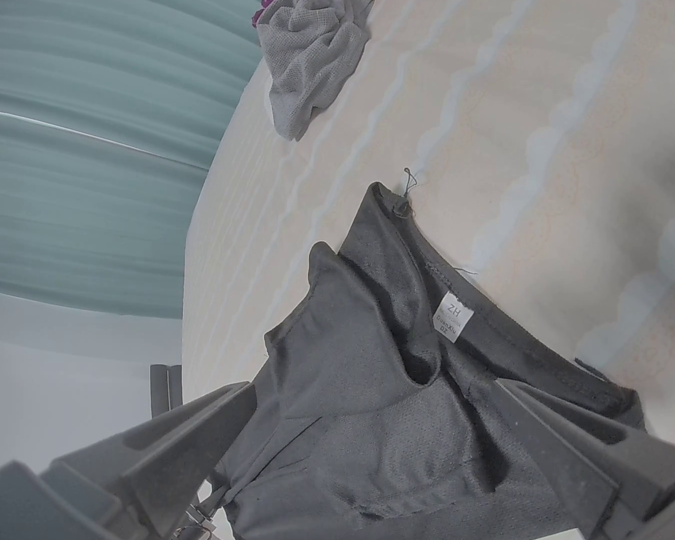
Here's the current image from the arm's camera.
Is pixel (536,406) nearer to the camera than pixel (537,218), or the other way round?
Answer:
Pixel (536,406).
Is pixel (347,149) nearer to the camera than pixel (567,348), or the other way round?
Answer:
Pixel (567,348).
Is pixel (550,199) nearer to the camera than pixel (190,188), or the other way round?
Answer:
Pixel (550,199).
